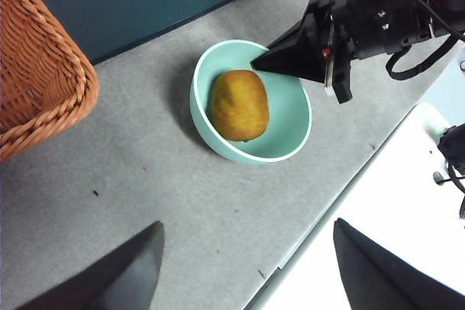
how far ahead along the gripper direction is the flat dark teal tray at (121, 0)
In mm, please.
274 mm in the pointing direction.
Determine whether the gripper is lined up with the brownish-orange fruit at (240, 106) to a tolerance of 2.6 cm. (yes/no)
yes
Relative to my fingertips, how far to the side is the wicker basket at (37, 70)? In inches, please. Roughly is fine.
Should be 6 in to the left.
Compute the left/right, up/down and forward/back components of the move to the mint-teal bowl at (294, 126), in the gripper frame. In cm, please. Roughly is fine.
The fingertips will meet the mint-teal bowl at (294, 126) after a gripper-frame move of 4 cm to the right, 3 cm down and 22 cm forward.
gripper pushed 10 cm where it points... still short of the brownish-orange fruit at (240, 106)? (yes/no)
yes
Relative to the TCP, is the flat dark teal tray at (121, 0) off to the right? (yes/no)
no
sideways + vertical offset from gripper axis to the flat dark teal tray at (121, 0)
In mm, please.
The in-plane displacement from the gripper axis to the flat dark teal tray at (121, 0) amounts to 130 mm to the left and 86 mm up.
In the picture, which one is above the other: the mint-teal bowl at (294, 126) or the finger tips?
The mint-teal bowl at (294, 126) appears above the finger tips in the picture.
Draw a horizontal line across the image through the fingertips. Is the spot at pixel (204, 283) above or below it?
In the image, the spot at pixel (204, 283) is below the fingertips.
